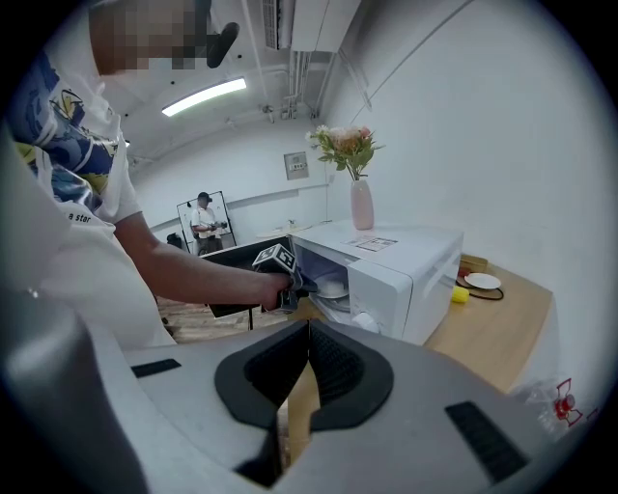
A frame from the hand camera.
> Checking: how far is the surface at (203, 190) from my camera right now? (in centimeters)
The surface at (203, 190) sits about 264.2 cm away.
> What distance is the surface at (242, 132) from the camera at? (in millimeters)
Its depth is about 2483 mm.
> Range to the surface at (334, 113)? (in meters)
Maybe 1.975 m.
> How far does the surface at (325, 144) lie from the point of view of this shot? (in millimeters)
The camera is 356 mm from the surface at (325, 144).
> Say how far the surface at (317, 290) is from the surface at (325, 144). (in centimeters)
I get 43.0 cm.
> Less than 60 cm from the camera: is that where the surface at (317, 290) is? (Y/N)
Y
